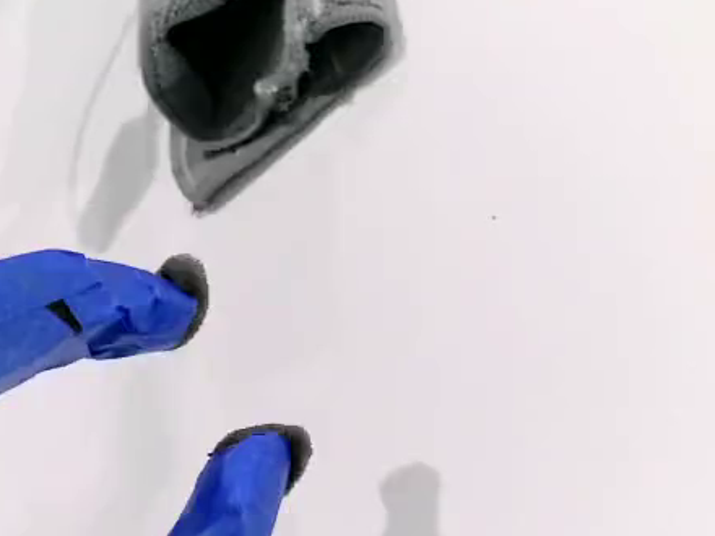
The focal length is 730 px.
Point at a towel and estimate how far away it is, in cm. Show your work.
Position in the image: (267, 57)
Endpoints: (147, 90), (356, 90)
Apparent span = 356 - 147 = 209 px
True span: about 7.6 cm
Depth = focal length * true span / apparent span = 730 * 7.6 / 209 = 26.5 cm
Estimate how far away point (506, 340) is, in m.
0.194
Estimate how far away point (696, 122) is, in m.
0.172
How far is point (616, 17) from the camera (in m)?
0.189
